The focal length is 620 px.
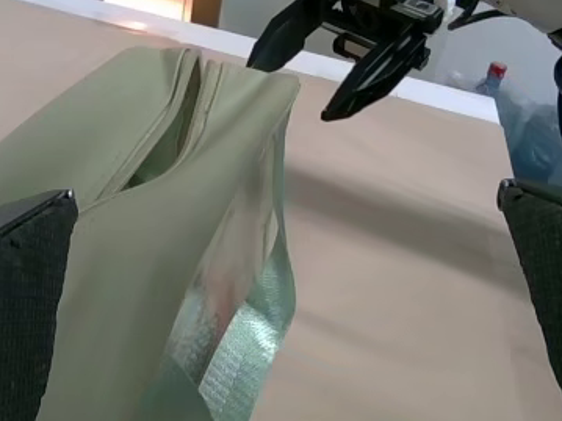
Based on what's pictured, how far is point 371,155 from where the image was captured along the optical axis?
563 mm

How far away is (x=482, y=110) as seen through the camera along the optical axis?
0.76 meters

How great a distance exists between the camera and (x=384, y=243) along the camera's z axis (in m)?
0.44

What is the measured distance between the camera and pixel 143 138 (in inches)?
8.08

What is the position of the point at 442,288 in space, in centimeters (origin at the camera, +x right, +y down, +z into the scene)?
(10.4, 5.0, 41.1)

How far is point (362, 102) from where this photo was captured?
13.88 inches

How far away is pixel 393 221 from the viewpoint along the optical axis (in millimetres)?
471

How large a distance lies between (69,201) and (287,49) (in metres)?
0.29

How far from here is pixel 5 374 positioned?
0.07 m

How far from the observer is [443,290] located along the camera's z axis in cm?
41.0

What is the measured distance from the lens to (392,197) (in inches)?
19.81

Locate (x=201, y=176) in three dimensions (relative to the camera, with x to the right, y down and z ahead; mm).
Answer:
(-25, -11, 193)

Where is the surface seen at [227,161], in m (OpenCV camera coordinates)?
(-0.018, -0.016, 0.204)

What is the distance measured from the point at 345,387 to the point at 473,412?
66mm

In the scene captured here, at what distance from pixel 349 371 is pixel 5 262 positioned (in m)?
0.28

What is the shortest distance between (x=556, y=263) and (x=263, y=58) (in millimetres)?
297
